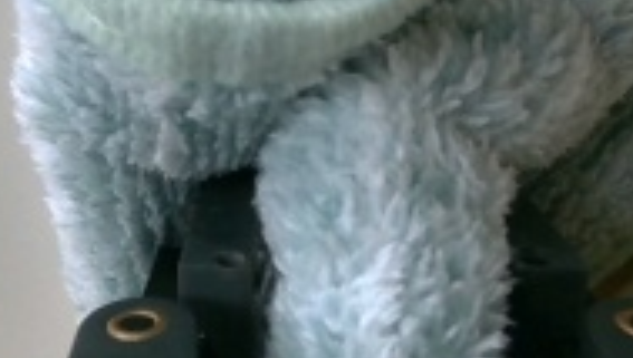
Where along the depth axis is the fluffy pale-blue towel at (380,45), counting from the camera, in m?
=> 0.075
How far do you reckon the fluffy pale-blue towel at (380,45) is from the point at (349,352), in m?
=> 0.031
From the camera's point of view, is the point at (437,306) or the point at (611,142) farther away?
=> point at (611,142)
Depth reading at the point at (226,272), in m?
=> 0.073
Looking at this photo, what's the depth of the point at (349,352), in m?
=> 0.065
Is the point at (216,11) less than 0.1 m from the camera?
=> Yes.
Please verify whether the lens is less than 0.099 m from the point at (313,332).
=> Yes.
